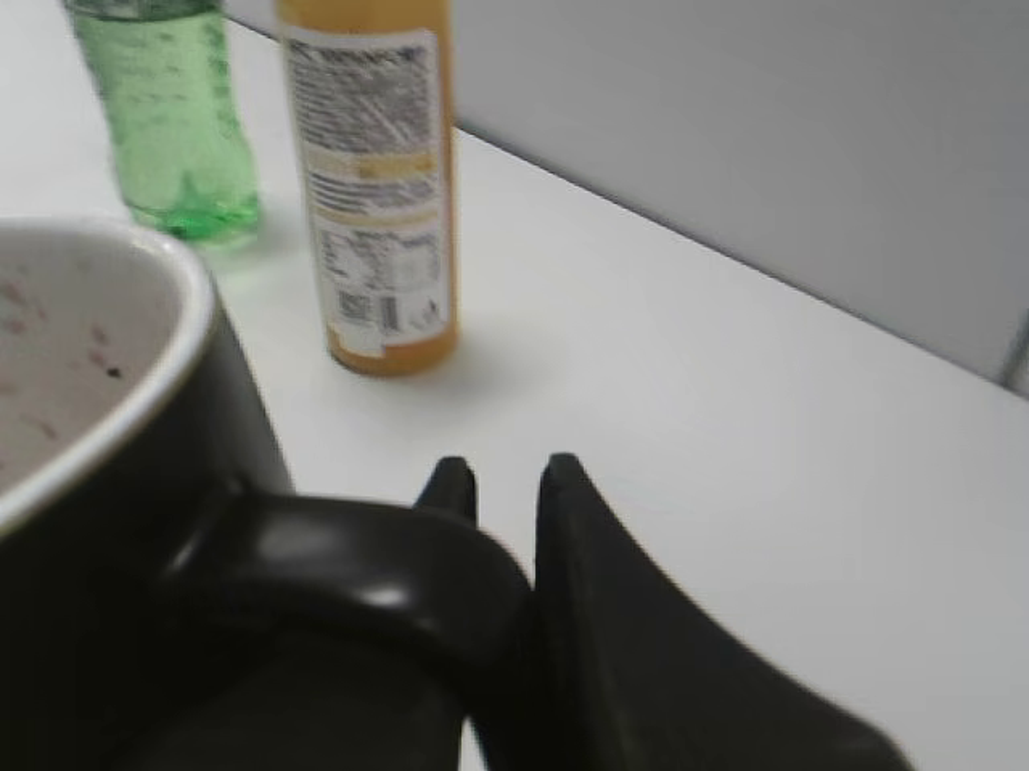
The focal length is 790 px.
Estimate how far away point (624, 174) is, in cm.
40.1
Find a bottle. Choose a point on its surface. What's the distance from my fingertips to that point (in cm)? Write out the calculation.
Where the fingertips would meet: pixel (510, 521), depth ≈ 12.1 cm
Bottle: pixel (365, 60), depth ≈ 22.9 cm
Forward = object depth - fingertip depth = 22.9 - 12.1 = 10.8 cm
Right of the fingertips ≈ -4.3 cm
Down from the fingertips ≈ -11.1 cm
Distance = sqrt(forward^2 + right^2 + down^2) = sqrt(10.8^2 + (-4.3)^2 + (-11.1)^2) = 16.1 cm
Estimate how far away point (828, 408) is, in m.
0.27
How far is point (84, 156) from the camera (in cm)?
43.6
